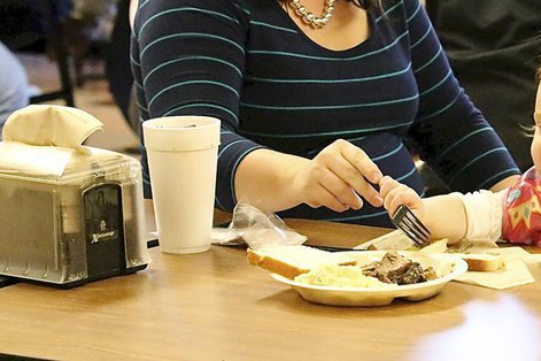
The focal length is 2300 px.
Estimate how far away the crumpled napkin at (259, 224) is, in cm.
298.6
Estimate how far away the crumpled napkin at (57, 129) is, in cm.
278.9
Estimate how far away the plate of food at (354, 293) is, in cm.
258.3
